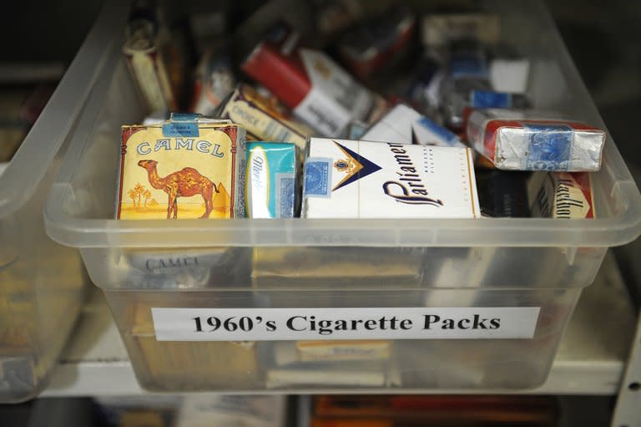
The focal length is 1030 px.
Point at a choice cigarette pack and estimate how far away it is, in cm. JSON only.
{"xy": [264, 117], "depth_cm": 54.4}
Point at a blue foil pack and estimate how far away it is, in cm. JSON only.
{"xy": [548, 146], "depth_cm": 49.0}
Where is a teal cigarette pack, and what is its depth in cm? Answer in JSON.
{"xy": [270, 180], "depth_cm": 50.3}
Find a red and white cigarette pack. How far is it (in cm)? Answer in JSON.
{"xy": [310, 86], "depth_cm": 60.2}
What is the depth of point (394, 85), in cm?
69.3
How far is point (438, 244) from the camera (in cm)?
46.0
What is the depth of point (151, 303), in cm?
48.8
